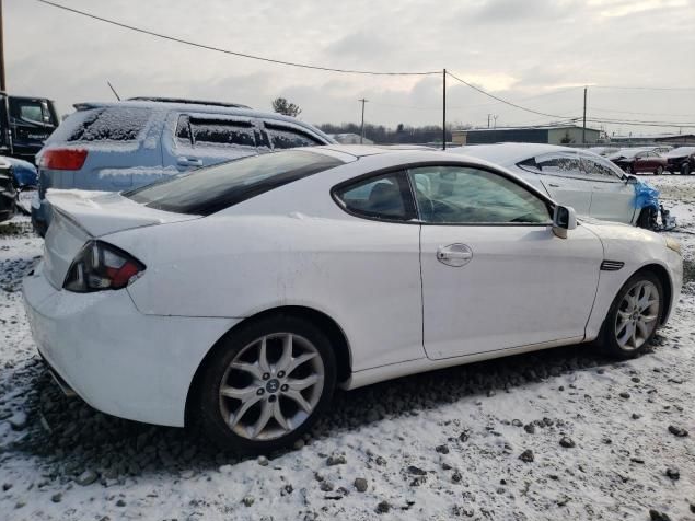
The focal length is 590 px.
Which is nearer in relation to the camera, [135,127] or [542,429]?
[542,429]

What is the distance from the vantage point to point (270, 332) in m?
2.59

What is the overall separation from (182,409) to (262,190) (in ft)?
3.46

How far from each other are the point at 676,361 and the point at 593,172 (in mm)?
4543

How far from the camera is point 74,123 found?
5676mm

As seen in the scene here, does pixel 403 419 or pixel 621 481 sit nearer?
pixel 621 481

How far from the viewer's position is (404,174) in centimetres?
315

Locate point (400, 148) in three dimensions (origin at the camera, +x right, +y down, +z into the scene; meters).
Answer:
(0.31, -0.65, 3.46)

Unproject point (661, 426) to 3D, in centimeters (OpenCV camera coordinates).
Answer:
(165, 87, 311)

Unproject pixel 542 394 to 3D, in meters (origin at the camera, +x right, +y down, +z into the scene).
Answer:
(1.14, 0.79, 3.48)

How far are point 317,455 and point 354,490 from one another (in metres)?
0.33

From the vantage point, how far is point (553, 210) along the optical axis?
12.0 feet

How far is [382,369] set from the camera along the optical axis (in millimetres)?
2978

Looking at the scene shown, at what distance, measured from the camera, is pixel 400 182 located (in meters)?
3.13

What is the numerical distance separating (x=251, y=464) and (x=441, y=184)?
1.75m

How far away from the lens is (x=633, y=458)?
279cm

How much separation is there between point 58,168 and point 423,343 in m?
4.06

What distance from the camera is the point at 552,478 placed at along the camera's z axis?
2605 mm

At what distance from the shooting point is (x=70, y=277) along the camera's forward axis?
2534 mm

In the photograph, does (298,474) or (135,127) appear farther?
(135,127)

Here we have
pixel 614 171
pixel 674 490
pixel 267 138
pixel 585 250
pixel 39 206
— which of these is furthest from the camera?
pixel 614 171

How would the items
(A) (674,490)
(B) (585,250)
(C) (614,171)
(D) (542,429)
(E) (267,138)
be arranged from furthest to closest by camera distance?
(C) (614,171) > (E) (267,138) > (B) (585,250) > (D) (542,429) > (A) (674,490)

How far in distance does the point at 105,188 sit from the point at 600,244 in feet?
13.9
